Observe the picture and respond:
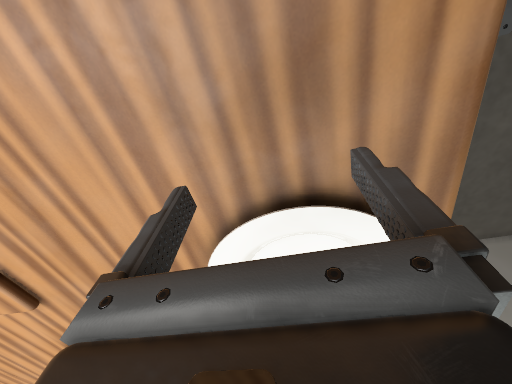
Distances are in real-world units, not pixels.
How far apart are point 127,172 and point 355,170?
198 millimetres

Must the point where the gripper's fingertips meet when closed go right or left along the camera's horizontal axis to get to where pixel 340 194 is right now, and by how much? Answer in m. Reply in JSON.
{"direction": "right", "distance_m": 0.074}

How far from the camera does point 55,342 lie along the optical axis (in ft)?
1.450

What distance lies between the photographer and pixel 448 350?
0.133 feet

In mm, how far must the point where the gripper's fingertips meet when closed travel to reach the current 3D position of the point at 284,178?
59

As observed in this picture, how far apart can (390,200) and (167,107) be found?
16.7 cm

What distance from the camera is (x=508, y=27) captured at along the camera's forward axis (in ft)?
1.963

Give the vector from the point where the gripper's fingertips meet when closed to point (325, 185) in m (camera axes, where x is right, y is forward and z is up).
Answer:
(0.058, 0.057, -0.002)

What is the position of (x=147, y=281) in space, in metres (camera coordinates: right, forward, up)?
(-0.036, 0.075, -0.030)

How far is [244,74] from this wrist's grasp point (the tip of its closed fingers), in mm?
79

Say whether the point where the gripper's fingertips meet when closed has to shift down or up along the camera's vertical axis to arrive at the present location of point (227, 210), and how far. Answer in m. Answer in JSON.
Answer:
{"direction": "down", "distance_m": 0.027}

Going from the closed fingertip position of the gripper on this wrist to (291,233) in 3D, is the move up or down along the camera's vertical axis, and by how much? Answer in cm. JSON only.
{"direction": "down", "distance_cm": 5.0}

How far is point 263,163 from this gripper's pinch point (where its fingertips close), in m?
0.051

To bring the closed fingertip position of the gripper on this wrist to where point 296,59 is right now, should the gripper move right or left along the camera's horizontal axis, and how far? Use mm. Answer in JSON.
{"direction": "right", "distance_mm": 21}

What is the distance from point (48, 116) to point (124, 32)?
10.1 cm

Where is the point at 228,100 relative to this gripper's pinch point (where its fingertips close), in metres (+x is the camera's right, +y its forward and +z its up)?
(-0.028, 0.019, 0.062)

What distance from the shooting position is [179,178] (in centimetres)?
21.5

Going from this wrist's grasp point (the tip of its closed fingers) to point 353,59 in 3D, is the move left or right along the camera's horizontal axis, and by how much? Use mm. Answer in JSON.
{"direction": "right", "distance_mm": 60}

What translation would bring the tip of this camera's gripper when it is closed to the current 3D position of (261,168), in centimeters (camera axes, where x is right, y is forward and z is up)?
(-0.2, 5.1, 1.4)

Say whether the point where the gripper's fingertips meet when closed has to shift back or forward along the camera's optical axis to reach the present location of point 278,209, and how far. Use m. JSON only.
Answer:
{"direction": "forward", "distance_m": 0.076}
